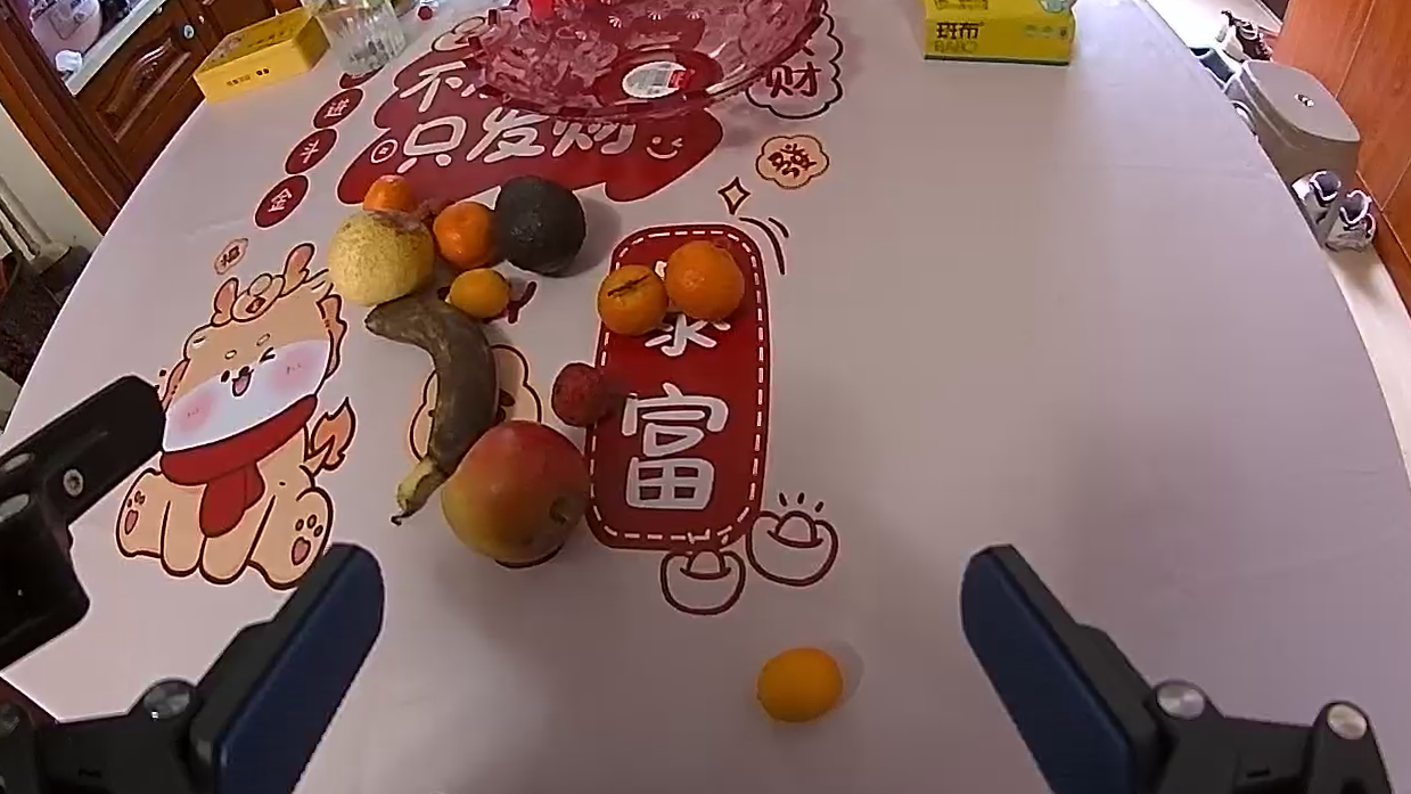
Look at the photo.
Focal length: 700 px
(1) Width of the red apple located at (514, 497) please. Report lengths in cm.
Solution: 5.8 cm
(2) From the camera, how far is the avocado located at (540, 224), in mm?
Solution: It's roughly 393 mm from the lens.
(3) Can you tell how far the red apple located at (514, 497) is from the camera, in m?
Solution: About 0.291 m from the camera.
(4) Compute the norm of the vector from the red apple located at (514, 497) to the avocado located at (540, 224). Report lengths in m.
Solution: I'd say 0.170 m.
